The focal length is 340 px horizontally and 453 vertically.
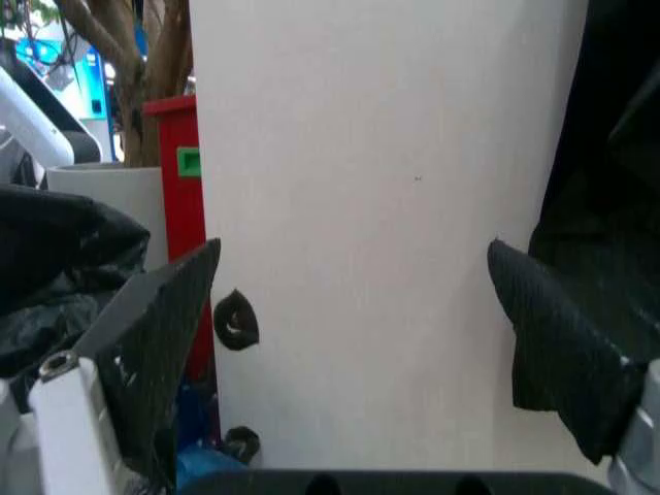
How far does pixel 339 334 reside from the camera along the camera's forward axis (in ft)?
1.435

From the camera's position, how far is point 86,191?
655mm

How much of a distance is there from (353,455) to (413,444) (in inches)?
3.28

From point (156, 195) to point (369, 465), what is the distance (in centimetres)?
54.4

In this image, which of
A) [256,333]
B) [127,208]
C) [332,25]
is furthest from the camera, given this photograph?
[127,208]

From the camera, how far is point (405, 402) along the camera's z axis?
435 millimetres

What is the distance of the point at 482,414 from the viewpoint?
16.43 inches

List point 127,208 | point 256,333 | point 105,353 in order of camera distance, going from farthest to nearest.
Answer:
point 127,208 → point 256,333 → point 105,353

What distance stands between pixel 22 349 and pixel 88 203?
151 millimetres

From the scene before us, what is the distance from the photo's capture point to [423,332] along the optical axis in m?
0.415

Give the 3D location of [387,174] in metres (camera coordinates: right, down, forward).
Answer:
(0.069, -0.064, 0.390)

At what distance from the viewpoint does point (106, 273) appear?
393 mm

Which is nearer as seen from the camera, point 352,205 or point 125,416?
point 125,416

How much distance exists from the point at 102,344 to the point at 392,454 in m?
0.447

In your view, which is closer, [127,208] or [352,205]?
[352,205]

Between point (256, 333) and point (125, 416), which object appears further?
point (256, 333)

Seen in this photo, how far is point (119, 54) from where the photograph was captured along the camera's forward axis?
0.783 meters

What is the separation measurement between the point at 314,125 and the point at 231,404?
1.063ft

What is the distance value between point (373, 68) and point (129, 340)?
352mm

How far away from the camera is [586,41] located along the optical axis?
0.946ft

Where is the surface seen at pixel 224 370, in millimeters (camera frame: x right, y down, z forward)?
(-151, 134, 484)

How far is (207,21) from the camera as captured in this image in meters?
0.397

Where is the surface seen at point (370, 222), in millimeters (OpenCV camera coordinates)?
(51, -23, 403)
